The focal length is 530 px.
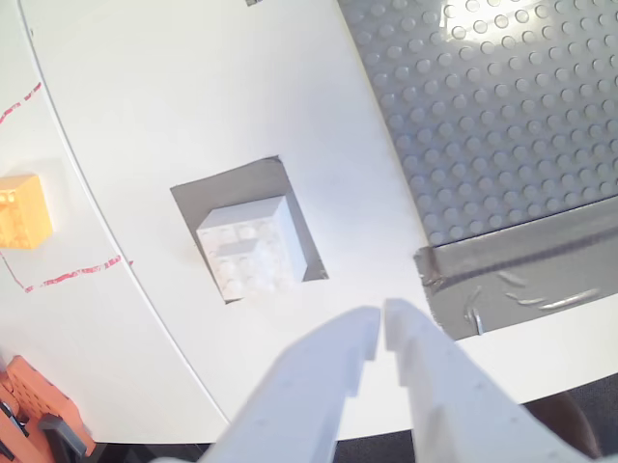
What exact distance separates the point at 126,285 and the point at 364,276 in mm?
115

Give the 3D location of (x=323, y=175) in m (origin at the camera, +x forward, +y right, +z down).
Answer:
(0.198, -0.006, -0.014)

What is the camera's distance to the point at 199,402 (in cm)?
26.1

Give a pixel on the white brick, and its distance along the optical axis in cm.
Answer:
(254, 248), 18.5 cm

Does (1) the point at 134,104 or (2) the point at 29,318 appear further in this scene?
(2) the point at 29,318

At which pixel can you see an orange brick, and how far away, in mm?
(21, 212), 202 mm

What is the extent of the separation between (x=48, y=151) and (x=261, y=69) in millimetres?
113

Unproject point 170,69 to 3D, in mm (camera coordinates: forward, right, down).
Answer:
(187, -64, -54)

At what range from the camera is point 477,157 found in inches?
7.28

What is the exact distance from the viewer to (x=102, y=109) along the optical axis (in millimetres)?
197

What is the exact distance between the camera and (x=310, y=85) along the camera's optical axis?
184 millimetres

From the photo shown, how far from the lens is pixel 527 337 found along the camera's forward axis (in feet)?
0.709

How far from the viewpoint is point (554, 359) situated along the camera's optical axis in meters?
0.220

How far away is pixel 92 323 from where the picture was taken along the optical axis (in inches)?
9.85

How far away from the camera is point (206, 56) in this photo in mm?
183

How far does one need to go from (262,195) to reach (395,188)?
5.1 cm

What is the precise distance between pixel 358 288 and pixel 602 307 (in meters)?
0.111

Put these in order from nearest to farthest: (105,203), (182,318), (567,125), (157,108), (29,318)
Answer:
(567,125) < (157,108) < (105,203) < (182,318) < (29,318)

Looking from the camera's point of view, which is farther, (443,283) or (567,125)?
(443,283)
